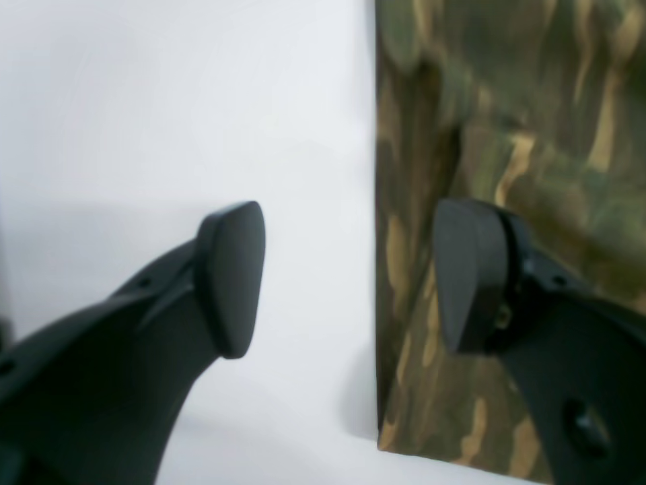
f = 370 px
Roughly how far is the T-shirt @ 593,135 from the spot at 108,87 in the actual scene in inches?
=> Between the T-shirt @ 593,135 and the spot at 108,87, the distance is 11.7in.
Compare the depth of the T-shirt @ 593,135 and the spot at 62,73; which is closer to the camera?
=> Checking the T-shirt @ 593,135 against the spot at 62,73, the one with less depth is the T-shirt @ 593,135.
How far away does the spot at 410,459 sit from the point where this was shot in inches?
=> Relative to the camera, the spot at 410,459 sits at a depth of 8.0in.
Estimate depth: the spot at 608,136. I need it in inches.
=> The image puts the spot at 608,136 at a depth of 6.7in.
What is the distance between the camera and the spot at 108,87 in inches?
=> From the lens, the spot at 108,87 is about 10.2in away.
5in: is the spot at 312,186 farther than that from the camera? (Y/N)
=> Y
